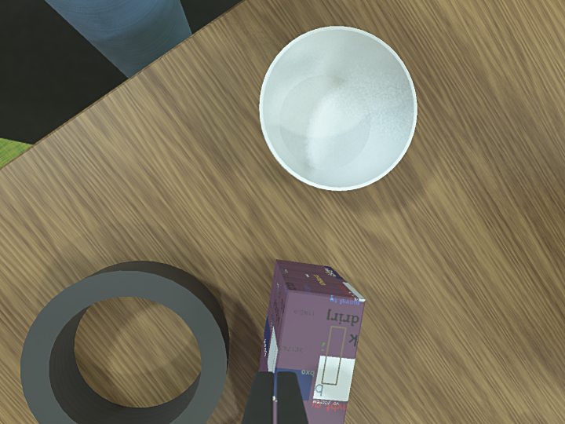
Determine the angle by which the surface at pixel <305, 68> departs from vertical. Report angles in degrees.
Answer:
about 31°
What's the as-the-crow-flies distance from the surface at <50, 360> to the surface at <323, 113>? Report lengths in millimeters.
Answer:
about 198 mm
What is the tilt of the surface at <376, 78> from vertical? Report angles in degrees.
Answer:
about 24°
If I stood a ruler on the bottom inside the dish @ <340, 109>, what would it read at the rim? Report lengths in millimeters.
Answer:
about 31 mm
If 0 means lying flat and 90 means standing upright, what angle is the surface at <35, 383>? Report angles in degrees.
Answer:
about 0°
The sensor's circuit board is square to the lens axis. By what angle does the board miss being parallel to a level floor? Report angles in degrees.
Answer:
about 7°
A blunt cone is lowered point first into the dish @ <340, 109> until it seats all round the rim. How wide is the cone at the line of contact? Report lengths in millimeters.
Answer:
about 77 mm
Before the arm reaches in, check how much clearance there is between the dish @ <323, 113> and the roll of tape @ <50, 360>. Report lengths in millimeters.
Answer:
about 80 mm
